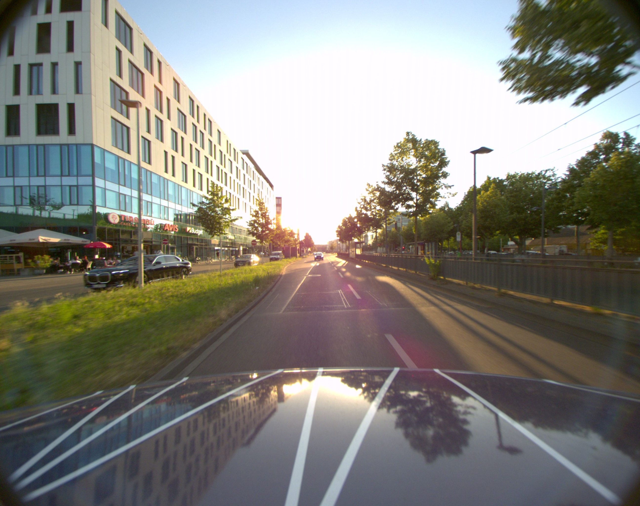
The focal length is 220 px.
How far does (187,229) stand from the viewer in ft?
105

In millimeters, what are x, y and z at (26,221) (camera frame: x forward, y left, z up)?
(19013, 24939, 2865)

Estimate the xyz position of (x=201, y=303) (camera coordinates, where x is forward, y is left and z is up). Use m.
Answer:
(6.73, 3.60, -1.44)

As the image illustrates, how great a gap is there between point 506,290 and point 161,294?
10.7 m

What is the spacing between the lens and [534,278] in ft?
17.2

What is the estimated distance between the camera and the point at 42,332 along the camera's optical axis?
4325 mm

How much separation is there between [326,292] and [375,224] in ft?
44.3

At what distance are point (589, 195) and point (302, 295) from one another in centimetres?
1931

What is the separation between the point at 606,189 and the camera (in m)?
14.0

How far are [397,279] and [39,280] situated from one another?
68.2 feet

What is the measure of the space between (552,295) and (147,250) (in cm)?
3343

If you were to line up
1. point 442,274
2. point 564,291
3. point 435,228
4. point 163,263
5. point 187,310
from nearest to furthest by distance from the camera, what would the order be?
1. point 564,291
2. point 187,310
3. point 442,274
4. point 163,263
5. point 435,228

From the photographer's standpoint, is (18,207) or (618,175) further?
(18,207)

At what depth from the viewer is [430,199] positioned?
1186 cm

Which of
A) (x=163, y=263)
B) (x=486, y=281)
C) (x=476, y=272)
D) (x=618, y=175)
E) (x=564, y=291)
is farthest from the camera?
(x=618, y=175)

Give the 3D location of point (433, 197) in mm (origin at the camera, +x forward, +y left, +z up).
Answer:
(11530, -5759, 2993)

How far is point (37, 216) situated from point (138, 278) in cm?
1894

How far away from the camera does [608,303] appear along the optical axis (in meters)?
3.85

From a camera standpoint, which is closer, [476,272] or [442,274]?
[476,272]

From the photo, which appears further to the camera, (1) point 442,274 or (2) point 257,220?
(2) point 257,220

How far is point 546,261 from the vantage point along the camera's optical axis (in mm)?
17491

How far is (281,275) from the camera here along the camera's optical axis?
611 inches

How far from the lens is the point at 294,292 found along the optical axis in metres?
9.25
